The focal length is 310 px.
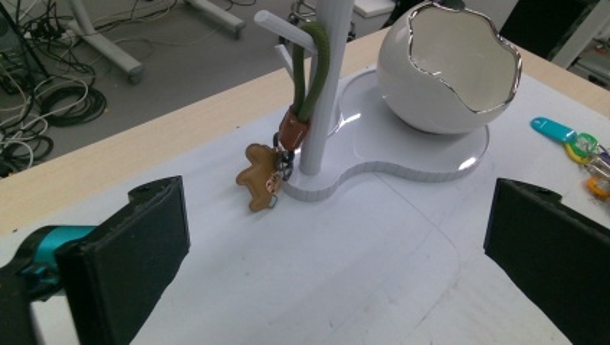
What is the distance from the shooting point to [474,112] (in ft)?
0.88

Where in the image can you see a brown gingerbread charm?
[261,176]

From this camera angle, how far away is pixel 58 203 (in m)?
0.27

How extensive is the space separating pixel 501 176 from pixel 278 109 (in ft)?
0.81

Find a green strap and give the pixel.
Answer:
(310, 71)

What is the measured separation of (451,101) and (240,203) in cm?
20.1

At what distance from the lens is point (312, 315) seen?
0.22 meters

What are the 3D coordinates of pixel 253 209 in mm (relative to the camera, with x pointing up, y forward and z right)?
(-31, 262, -43)

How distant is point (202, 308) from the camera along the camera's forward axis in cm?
21.7

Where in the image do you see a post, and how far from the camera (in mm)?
(327, 86), 208 mm

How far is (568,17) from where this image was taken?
1470 mm

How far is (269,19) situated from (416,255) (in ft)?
0.69

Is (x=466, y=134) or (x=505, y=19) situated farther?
(x=505, y=19)

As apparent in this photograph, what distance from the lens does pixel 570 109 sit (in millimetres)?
405

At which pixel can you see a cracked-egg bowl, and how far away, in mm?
(446, 68), 345 mm

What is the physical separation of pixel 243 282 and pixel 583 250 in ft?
0.68

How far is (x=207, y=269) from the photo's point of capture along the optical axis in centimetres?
23.4

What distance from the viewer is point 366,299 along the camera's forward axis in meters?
0.23

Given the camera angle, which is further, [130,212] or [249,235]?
[249,235]

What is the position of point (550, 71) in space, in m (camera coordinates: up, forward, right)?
(0.156, 0.475, 0.376)

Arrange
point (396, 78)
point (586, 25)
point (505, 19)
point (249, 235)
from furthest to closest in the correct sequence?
point (505, 19)
point (586, 25)
point (396, 78)
point (249, 235)
